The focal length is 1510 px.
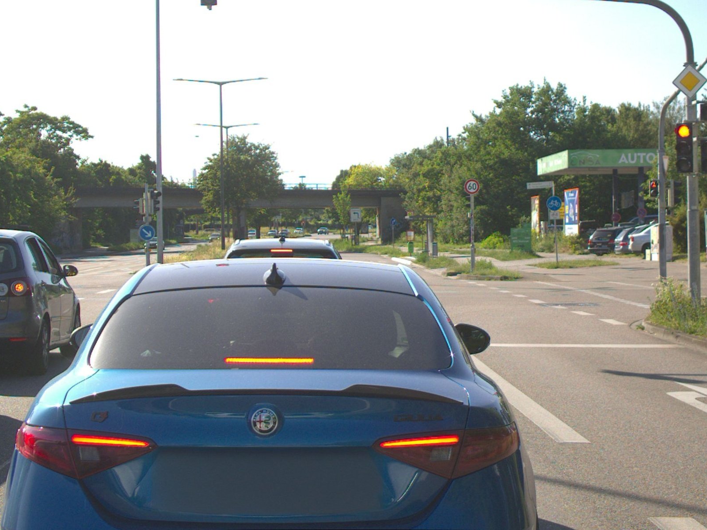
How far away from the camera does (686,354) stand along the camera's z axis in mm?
19952

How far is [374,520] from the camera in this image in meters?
4.63

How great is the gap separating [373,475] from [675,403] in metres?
10.0

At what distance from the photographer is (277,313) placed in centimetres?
508

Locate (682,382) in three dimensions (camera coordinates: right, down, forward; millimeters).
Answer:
(3533, 1256, 16328)

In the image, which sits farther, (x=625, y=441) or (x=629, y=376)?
(x=629, y=376)

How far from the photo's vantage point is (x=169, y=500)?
4605mm

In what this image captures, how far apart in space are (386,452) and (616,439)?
7.34 m

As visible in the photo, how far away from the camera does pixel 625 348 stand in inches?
823

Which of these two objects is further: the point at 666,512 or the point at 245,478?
the point at 666,512

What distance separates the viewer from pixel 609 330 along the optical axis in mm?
24629

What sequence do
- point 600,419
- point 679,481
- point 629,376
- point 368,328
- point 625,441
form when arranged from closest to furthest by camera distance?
1. point 368,328
2. point 679,481
3. point 625,441
4. point 600,419
5. point 629,376

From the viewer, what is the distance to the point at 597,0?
2471 cm

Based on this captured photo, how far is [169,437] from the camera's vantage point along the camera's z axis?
4559 millimetres

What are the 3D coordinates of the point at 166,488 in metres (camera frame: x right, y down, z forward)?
(-0.57, 0.67, 4.59)

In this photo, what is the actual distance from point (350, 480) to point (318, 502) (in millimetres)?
126

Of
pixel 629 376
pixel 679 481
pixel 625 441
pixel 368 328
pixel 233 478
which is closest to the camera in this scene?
pixel 233 478

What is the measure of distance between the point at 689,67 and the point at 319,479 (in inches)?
830

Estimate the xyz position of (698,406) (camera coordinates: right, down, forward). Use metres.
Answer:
(3.19, 1.30, 14.02)

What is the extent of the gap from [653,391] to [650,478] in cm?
567

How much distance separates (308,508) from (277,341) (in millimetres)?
685

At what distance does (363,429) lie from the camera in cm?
462
